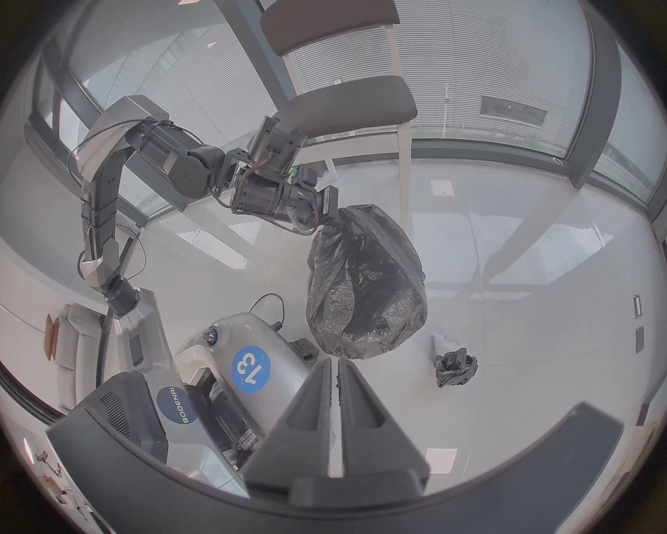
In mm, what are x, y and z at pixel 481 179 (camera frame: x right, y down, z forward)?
(662, -389, 598)

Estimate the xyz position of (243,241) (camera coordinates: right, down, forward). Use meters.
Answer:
(-0.467, -0.141, 0.882)

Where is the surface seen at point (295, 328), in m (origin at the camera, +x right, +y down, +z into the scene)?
(-0.129, 0.212, 0.602)

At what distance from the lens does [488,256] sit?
487 mm

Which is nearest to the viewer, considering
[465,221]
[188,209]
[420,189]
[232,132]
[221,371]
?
[221,371]

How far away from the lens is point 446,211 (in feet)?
1.98

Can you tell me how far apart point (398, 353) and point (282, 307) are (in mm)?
433

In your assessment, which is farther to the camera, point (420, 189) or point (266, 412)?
point (420, 189)

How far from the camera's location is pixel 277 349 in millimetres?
336

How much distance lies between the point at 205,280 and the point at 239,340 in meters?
0.71

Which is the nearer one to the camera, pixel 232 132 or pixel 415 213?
pixel 415 213

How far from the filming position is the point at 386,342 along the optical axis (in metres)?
0.32

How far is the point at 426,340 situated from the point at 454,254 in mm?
300

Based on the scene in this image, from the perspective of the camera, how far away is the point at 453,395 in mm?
378

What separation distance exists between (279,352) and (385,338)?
0.685 feet

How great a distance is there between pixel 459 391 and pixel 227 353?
2.037ft

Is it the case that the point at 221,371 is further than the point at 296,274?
No

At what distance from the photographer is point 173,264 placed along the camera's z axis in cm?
108.0

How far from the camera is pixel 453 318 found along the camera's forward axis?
464 millimetres

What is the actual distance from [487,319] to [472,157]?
75.3 centimetres

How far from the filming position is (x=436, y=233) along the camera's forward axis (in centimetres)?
58.2

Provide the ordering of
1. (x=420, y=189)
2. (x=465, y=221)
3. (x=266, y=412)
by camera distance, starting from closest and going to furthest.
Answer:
(x=266, y=412) < (x=465, y=221) < (x=420, y=189)

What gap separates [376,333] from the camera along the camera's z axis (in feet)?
1.00
